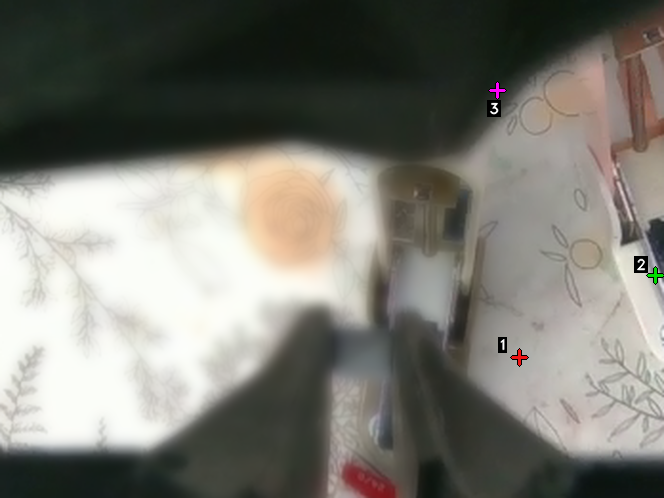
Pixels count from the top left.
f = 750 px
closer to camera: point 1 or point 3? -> point 3
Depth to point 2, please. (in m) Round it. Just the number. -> 0.18
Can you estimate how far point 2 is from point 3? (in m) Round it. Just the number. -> 0.13
